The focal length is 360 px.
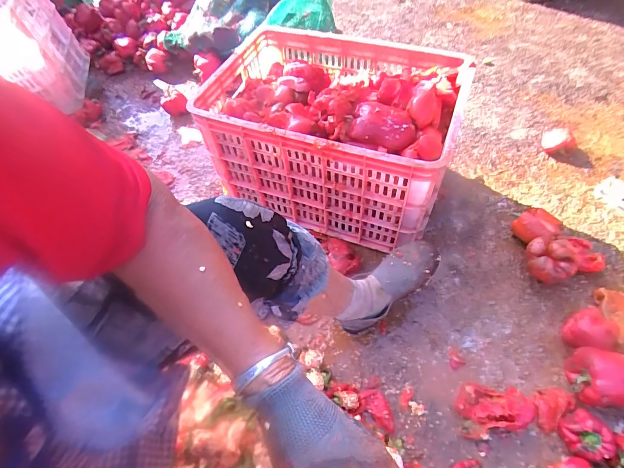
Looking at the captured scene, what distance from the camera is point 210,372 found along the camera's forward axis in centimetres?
68.8

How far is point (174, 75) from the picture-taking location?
1306 mm

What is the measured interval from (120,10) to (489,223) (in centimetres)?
157.8

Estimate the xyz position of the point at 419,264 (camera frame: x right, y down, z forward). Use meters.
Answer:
(0.196, 0.056, 0.652)

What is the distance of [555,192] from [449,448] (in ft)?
2.212

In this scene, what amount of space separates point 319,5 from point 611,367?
4.410ft

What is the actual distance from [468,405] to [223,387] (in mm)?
442

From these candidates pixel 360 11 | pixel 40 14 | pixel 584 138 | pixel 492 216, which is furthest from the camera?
pixel 360 11

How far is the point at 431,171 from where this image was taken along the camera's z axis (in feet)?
1.951

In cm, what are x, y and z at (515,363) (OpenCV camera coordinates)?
(39.0, 24.7, 68.4)

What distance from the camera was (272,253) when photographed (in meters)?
0.387

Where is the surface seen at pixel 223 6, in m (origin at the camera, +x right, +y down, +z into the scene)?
(-0.343, -0.880, 1.380)

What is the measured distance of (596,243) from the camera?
812 mm

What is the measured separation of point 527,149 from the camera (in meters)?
1.002

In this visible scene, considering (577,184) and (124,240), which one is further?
(577,184)

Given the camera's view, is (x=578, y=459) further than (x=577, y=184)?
No

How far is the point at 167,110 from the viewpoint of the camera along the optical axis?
3.975 ft

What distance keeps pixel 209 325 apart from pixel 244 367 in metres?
0.041

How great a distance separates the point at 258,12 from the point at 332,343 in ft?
4.113

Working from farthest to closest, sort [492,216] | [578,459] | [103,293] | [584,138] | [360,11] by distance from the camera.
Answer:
[360,11] > [584,138] > [492,216] > [578,459] > [103,293]

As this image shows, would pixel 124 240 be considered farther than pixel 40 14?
No

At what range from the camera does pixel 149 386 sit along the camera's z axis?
37.3cm

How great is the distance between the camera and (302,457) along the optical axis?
0.775 feet
